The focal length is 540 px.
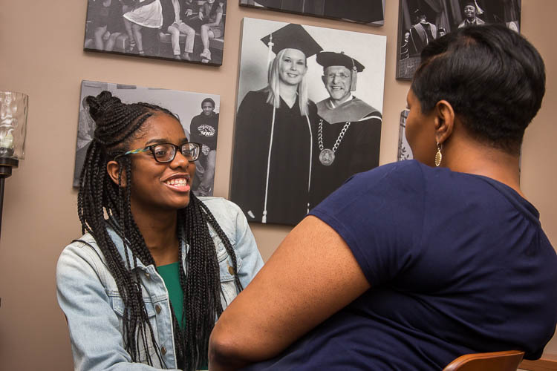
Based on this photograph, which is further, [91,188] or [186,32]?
[186,32]

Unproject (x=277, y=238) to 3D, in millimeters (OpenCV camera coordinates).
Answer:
(-5, 244, 2496)

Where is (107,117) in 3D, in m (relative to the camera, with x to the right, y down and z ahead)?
(-0.65, -0.26, 2.06)

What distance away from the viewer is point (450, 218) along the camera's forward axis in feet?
2.87

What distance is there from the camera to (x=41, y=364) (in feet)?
7.38

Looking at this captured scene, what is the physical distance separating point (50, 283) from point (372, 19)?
190 centimetres

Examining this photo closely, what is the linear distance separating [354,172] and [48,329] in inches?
59.3

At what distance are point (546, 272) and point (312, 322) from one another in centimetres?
43

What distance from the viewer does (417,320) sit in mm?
903

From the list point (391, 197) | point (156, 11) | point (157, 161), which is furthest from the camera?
point (156, 11)

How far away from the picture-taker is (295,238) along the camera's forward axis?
911mm

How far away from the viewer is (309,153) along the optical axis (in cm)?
252

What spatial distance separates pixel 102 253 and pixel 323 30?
4.79ft

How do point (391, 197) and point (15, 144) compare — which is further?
point (15, 144)

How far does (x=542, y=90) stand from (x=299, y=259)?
55 centimetres

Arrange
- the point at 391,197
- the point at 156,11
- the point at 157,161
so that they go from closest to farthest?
the point at 391,197 < the point at 157,161 < the point at 156,11

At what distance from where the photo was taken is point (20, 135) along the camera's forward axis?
210 centimetres

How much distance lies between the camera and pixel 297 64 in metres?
2.53

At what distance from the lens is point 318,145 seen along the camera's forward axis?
254 centimetres

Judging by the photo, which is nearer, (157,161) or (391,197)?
(391,197)

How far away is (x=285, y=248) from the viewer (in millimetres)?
915

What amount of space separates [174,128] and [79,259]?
59 cm

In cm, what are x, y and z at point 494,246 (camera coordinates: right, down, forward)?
(35, 10, 89)
